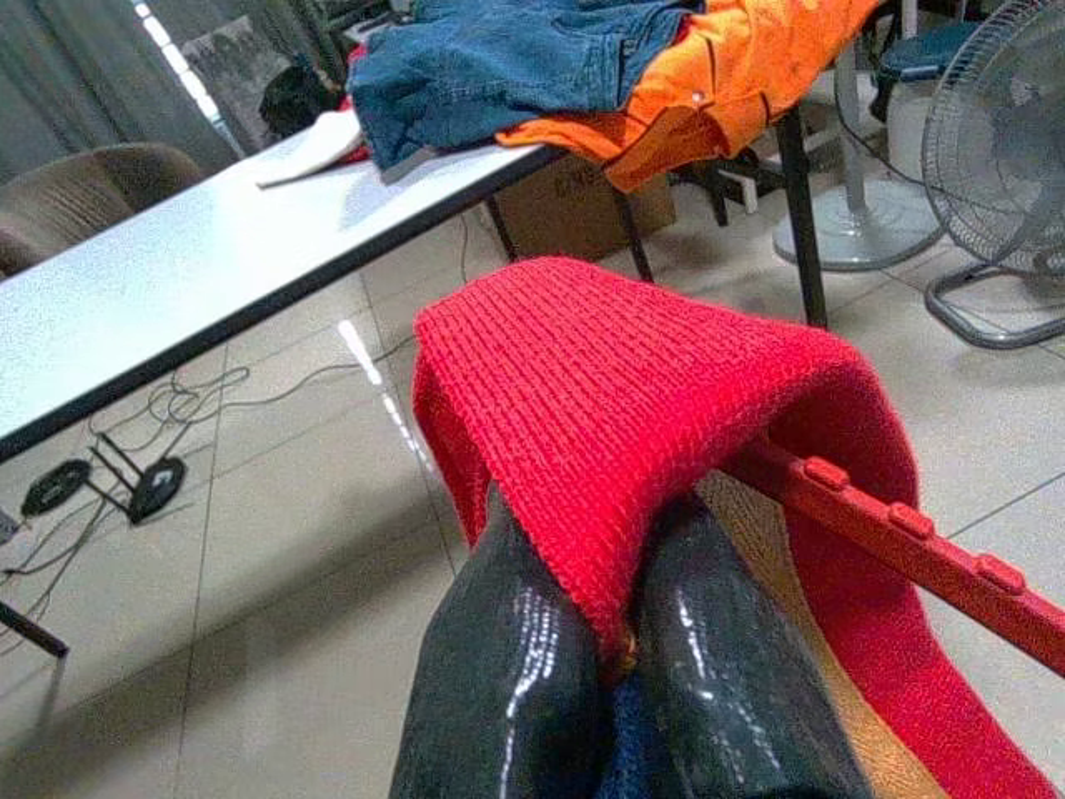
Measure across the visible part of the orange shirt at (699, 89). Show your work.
Real size: about 13.1 cm
Edges: (672, 46), (738, 150)
Apparent size = sqrt((738 - 672)^2 + (150 - 46)^2) = 123 px
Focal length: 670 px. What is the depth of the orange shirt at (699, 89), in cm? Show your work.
Distance from the camera = focal length * real size / apparent size = 670 * 13.1 / 123 = 71.4 cm
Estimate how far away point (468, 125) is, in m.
0.734
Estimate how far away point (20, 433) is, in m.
0.597
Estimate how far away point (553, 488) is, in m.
0.064
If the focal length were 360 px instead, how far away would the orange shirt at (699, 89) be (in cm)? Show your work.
Distance from the camera = focal length * real size / apparent size = 360 * 13.1 / 123 = 38.3 cm
